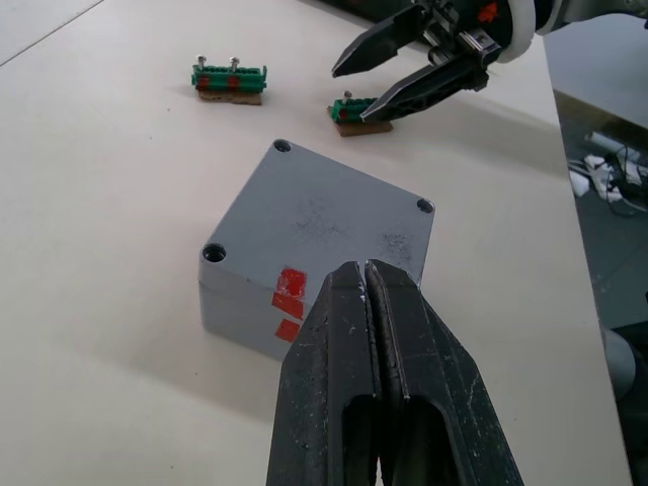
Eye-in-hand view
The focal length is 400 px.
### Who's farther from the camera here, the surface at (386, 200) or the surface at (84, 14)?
That's the surface at (84, 14).

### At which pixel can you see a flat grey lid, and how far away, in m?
(333, 218), 0.157 metres

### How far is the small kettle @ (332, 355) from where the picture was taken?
I can't spot any small kettle.

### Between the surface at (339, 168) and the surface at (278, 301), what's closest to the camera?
The surface at (278, 301) is closest.

